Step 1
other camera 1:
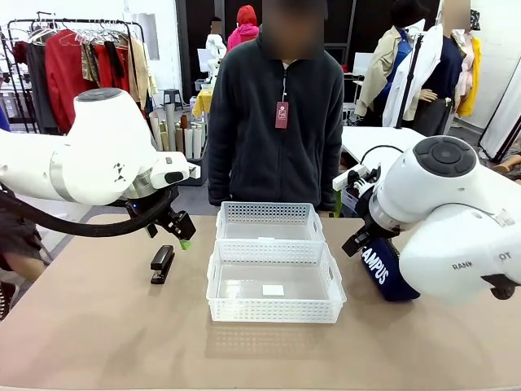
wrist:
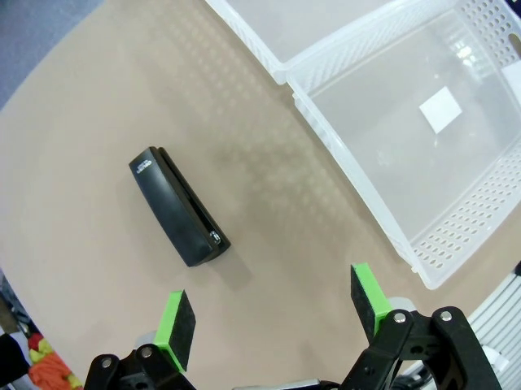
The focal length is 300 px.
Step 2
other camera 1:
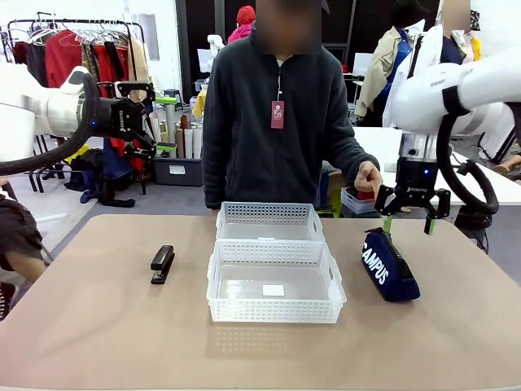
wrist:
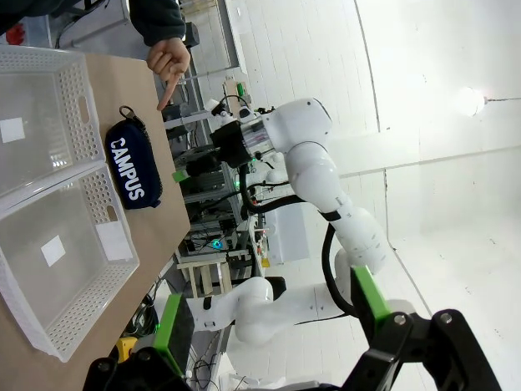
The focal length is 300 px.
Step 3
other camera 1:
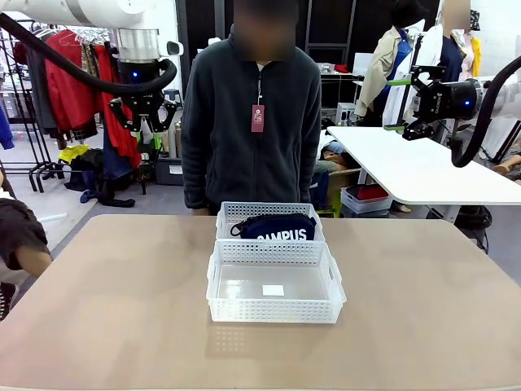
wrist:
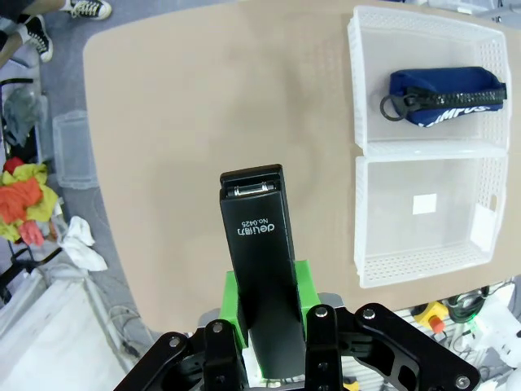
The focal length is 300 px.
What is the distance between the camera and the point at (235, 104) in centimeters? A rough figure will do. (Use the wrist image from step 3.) 42 cm.
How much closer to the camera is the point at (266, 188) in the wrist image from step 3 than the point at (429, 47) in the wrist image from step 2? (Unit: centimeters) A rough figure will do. 287 cm.
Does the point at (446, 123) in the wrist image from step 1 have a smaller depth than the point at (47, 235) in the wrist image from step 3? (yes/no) Yes.
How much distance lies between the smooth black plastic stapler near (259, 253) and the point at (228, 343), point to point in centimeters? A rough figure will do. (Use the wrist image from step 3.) 4 cm.
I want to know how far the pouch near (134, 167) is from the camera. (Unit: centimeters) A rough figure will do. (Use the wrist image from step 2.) 63 cm.
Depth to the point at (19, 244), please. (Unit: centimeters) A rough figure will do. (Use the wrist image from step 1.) 26 cm.
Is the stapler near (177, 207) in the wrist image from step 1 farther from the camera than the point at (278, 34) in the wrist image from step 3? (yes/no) No.
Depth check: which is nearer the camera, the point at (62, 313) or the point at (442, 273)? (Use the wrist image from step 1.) The point at (442, 273).
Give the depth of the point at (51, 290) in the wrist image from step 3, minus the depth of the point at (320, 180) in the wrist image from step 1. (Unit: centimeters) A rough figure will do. 108 cm.
